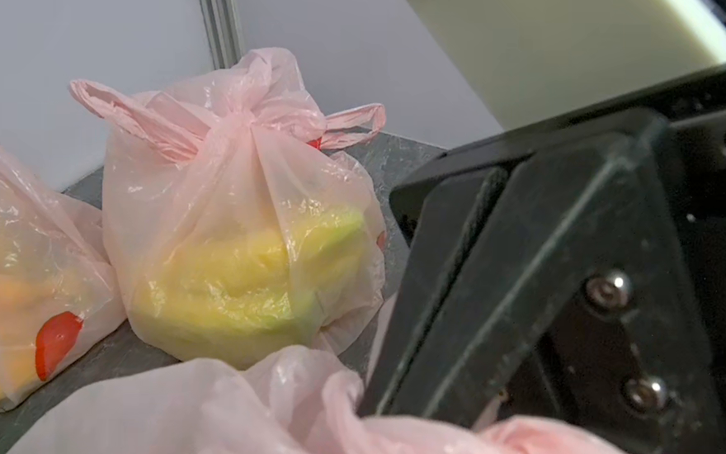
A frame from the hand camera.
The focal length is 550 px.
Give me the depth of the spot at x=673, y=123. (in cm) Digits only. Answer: 9.1
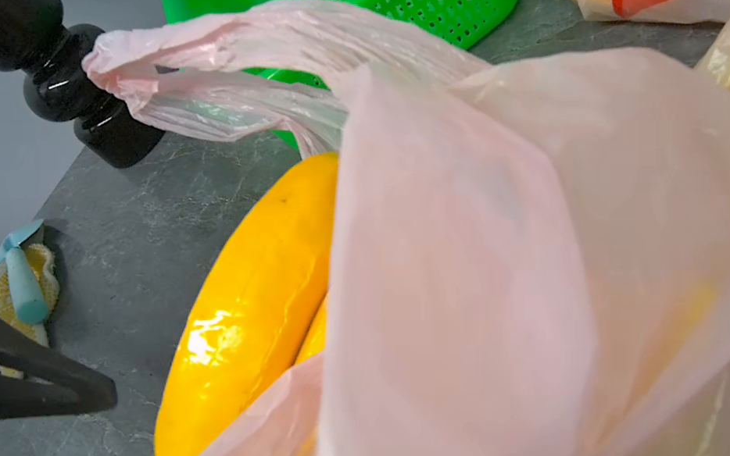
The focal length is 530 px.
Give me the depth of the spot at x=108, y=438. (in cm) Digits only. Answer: 37.5
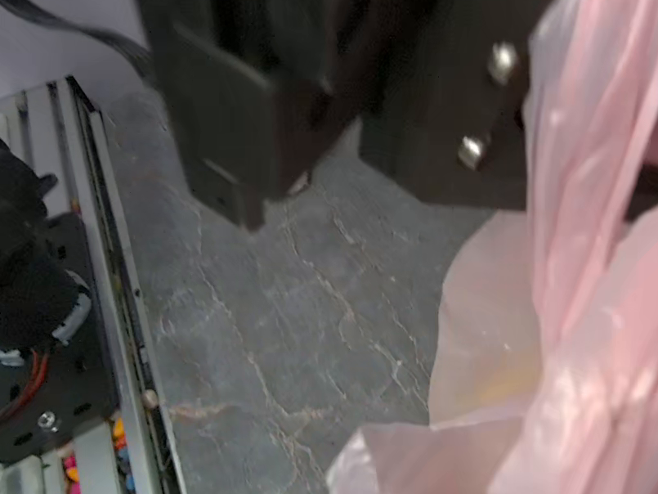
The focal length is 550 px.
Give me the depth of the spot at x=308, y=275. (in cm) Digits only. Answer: 45.9
